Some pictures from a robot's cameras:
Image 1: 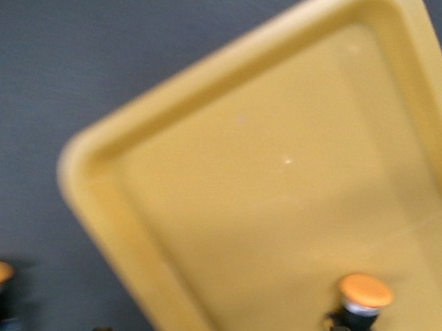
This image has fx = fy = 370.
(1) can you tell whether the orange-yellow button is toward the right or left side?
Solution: right
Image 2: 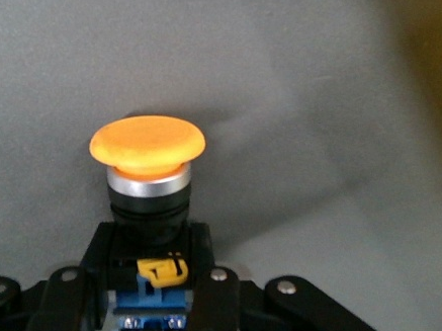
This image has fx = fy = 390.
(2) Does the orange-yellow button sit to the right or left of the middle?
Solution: left
